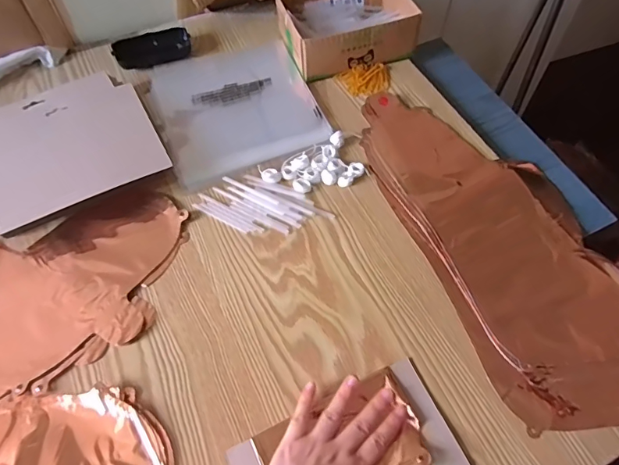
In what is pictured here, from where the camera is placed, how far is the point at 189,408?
446mm

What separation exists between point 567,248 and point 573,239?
0.064 ft

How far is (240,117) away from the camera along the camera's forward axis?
62.7 centimetres

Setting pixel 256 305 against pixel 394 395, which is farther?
pixel 256 305

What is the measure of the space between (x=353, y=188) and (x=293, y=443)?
11.87 inches

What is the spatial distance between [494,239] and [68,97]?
0.57 metres

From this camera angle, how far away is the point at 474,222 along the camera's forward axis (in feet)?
1.76

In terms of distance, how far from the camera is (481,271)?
508 mm

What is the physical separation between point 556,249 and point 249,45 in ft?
1.77

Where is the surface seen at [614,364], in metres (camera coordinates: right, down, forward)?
(0.312, 0.135, 0.452)

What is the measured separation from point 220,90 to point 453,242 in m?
0.39

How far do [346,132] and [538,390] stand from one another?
1.245ft

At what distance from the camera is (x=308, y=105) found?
0.64 metres

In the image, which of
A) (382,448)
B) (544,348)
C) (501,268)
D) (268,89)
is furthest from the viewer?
(268,89)

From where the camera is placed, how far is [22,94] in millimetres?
671

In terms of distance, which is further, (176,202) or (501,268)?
(176,202)

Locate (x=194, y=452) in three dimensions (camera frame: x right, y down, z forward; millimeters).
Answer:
(-105, 202, 425)

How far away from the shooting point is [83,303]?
49.7 cm

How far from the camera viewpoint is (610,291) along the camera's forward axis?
1.635 feet

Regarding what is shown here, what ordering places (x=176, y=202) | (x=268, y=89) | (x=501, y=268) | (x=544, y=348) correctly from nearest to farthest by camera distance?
(x=544, y=348) < (x=501, y=268) < (x=176, y=202) < (x=268, y=89)

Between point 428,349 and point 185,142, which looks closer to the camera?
point 428,349

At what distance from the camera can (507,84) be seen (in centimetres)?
127.9

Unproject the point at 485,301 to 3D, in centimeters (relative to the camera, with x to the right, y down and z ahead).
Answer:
(19.3, 7.5, 49.0)
